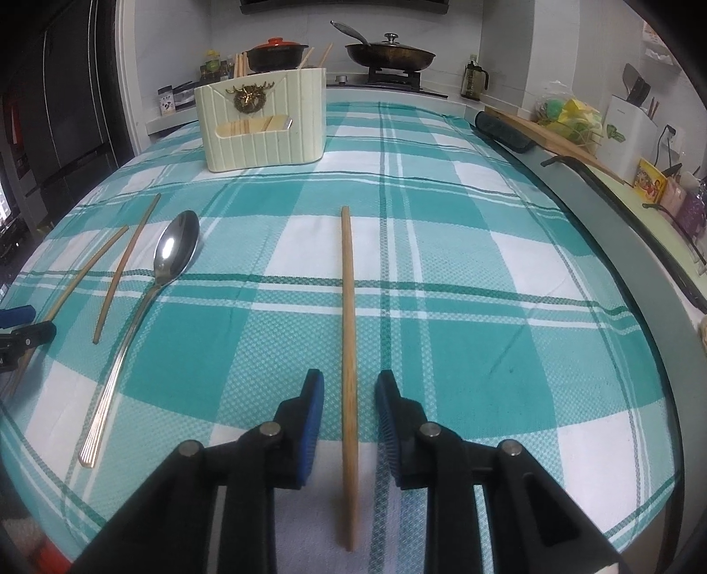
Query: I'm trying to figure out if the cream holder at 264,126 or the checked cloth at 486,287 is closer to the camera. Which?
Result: checked cloth
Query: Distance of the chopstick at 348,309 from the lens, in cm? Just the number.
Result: 15.4
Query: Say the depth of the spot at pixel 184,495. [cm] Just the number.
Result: 4.6
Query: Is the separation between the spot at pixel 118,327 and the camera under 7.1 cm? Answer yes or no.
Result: No
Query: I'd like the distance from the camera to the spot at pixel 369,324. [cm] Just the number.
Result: 14.9
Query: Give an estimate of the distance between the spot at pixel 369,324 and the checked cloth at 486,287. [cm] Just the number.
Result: 8.8
